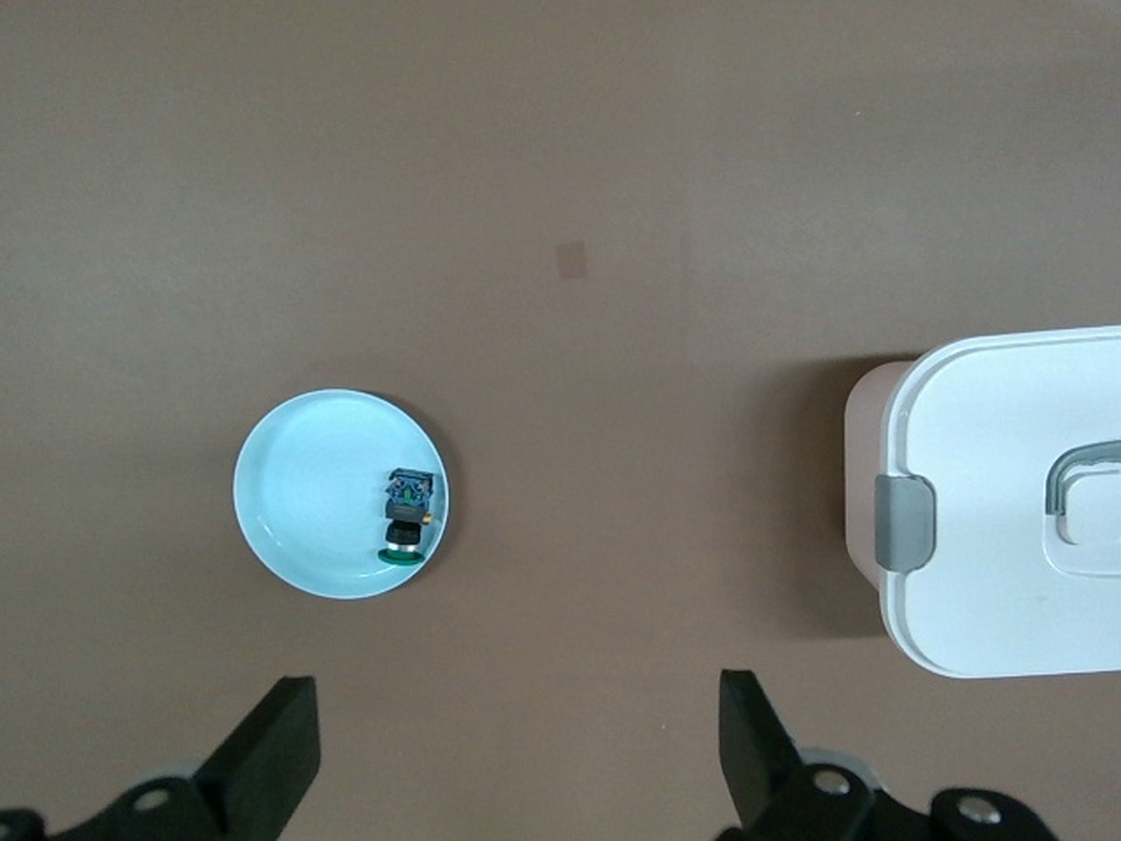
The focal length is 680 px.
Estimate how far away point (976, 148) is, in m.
0.563
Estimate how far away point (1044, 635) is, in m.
0.456
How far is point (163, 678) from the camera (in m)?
0.626
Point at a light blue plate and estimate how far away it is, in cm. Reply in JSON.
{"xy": [317, 463], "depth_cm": 59.7}
